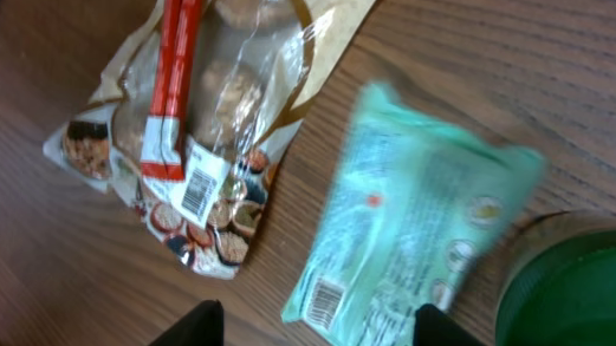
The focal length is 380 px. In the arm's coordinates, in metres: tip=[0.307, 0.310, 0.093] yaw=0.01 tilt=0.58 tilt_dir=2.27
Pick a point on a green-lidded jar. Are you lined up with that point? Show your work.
Green-lidded jar: at (600, 317)
Going straight down, the gripper lands at: (392, 263)
Error right in the image ≈ 0.060 m
Error up in the image ≈ 0.006 m, ignoring height (the point only appears below the landing spot because of the viewpoint)
Image right, in the arm's axes = (cos(yaw), sin(yaw)) = (cos(0.01), sin(0.01)) = (1.000, 0.010)
Image up, in the arm's axes = (-sin(yaw), cos(yaw)) = (-0.010, 1.000)
Move = error right × image right + error up × image up = 0.060 × (1.000, 0.010) + 0.006 × (-0.010, 1.000) = (0.060, 0.007) m
New position = tip + move = (0.307, 0.310) + (0.060, 0.007) = (0.367, 0.317) m
Length of the move = √(0.060² + 0.007²) = 0.060 m
Lined up (within 0.02 m)? 0.060 ≥ 0.02, so no
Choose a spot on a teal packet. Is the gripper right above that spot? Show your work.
Teal packet: at (432, 190)
Going straight down, the gripper lands at: (392, 263)
Error right in the image ≈ 0.017 m
Error up in the image ≈ 0.032 m
Image right, in the arm's axes = (cos(yaw), sin(yaw)) = (cos(0.01), sin(0.01)) = (1.000, 0.010)
Image up, in the arm's axes = (-sin(yaw), cos(yaw)) = (-0.010, 1.000)
Move = error right × image right + error up × image up = 0.017 × (1.000, 0.010) + 0.032 × (-0.010, 1.000) = (0.017, 0.032) m
New position = tip + move = (0.307, 0.310) + (0.017, 0.032) = (0.324, 0.342) m
Length of the move = √(0.017² + 0.032²) = 0.036 m
Lined up (within 0.02 m)? 0.036 ≥ 0.02, so no
